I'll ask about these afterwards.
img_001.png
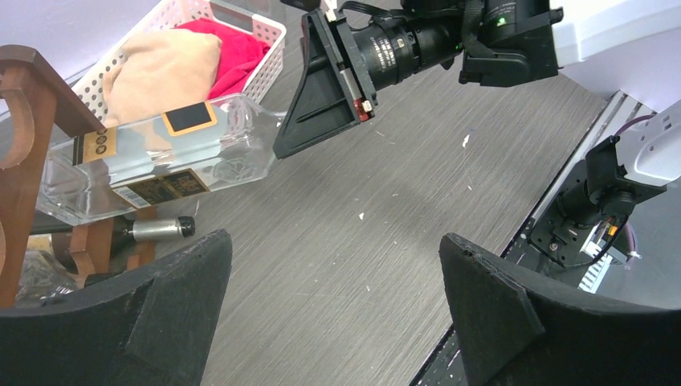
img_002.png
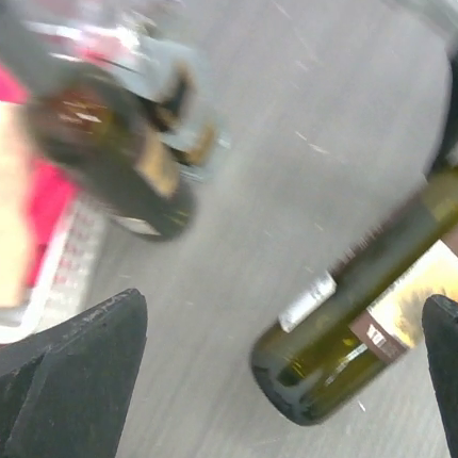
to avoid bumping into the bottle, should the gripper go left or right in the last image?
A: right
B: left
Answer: A: right
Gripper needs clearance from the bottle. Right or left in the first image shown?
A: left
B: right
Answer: B: right
